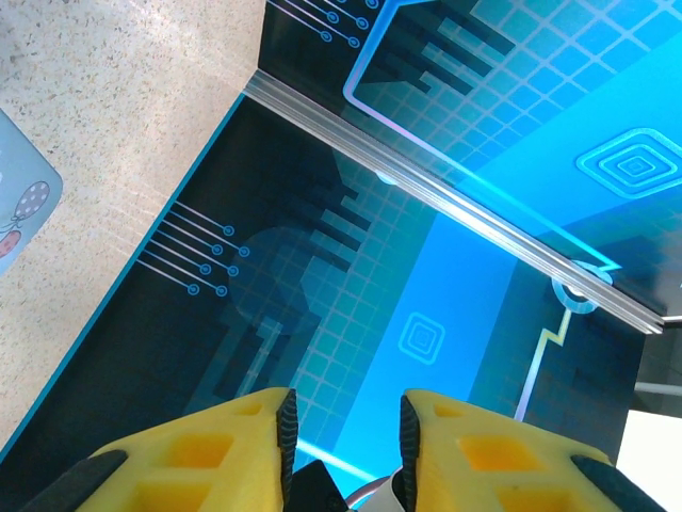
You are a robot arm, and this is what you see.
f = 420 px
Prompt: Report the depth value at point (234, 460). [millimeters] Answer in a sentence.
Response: Point (234, 460) sits 62 mm from the camera.

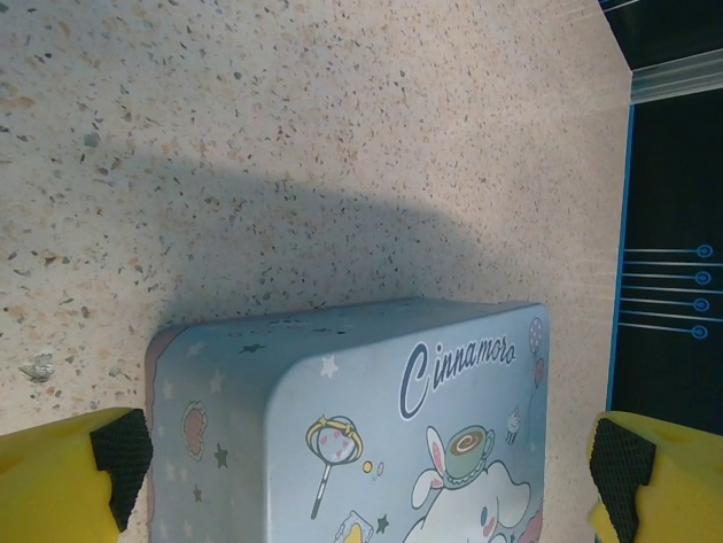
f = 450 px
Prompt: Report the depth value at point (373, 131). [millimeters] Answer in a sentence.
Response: Point (373, 131) sits 235 mm from the camera.

